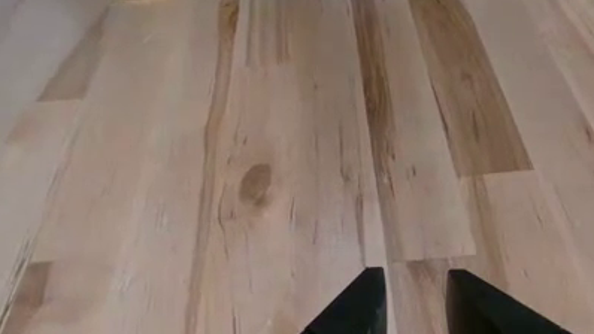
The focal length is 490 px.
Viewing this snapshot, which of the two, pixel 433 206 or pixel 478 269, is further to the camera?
pixel 433 206

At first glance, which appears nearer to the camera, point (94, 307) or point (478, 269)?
point (478, 269)

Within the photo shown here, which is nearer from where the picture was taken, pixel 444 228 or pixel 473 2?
pixel 444 228

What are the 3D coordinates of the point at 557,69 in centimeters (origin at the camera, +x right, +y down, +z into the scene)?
(17.5, -6.7, 30.7)

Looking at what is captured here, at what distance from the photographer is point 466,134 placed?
0.913 feet

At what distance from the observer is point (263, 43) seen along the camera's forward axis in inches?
14.52

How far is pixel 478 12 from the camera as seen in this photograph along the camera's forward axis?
1.191 feet

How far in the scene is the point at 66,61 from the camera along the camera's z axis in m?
0.384

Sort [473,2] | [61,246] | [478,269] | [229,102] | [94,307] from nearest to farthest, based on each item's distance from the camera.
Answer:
[478,269] → [94,307] → [61,246] → [229,102] → [473,2]

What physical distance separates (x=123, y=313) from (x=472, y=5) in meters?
0.321

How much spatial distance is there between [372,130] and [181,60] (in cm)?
15.6

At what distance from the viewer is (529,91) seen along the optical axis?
29.6 cm

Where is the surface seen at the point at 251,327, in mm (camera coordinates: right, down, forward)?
(-20, 72, 218)

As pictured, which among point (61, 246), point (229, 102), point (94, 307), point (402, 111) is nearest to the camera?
point (94, 307)

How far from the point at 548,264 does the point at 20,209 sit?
0.281 meters

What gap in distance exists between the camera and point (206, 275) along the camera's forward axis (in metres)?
0.241

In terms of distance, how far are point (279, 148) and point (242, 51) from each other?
0.348ft

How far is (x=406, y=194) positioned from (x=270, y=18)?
0.202 m

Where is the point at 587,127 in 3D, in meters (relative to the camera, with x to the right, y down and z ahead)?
(0.174, -0.025, 0.269)

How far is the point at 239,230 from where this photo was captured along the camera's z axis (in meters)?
0.257

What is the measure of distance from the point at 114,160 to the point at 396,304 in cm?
18.9

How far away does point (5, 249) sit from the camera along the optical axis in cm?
27.2

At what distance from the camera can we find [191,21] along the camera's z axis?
0.402 m
